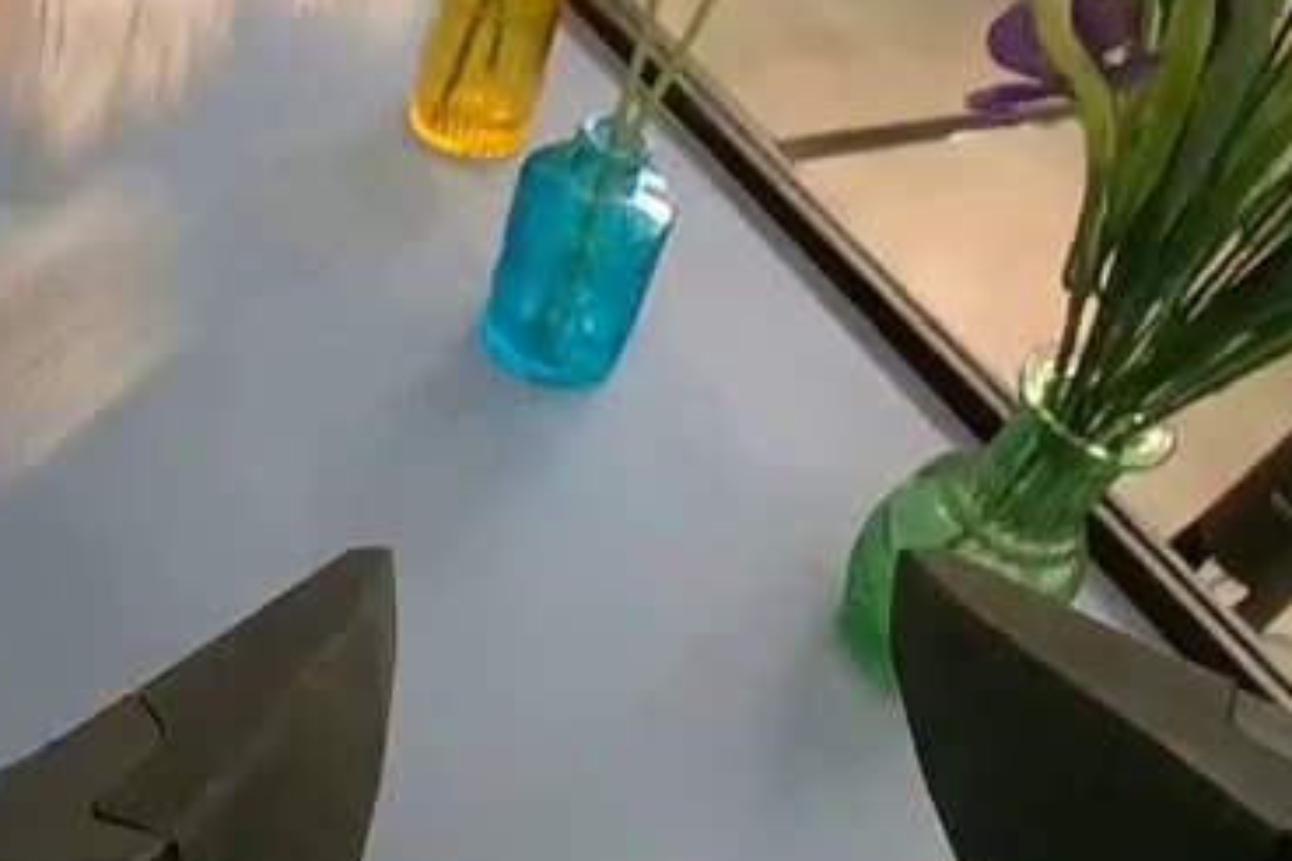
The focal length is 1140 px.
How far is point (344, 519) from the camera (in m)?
0.422
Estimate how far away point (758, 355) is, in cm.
53.7
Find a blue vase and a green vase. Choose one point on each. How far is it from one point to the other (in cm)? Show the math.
Blue vase: at (589, 211), depth ≈ 43.3 cm
Green vase: at (996, 505), depth ≈ 37.3 cm
Offset across the image ≈ 17.0 cm
Depth offset = 43.3 - 37.3 = 6.0 cm
Distance = sqrt(offset across the image^2 + depth offset^2) = sqrt(17.0^2 + 6.0^2) = 18.0 cm
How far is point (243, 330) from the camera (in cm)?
47.2
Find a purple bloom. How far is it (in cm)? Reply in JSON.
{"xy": [1104, 19], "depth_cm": 26.8}
